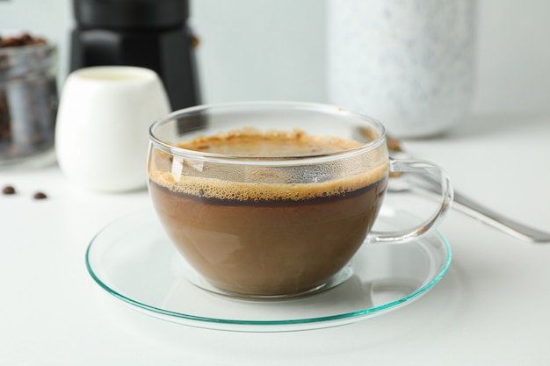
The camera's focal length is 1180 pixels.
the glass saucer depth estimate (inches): 18
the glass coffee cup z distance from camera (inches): 18
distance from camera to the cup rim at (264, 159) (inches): 18
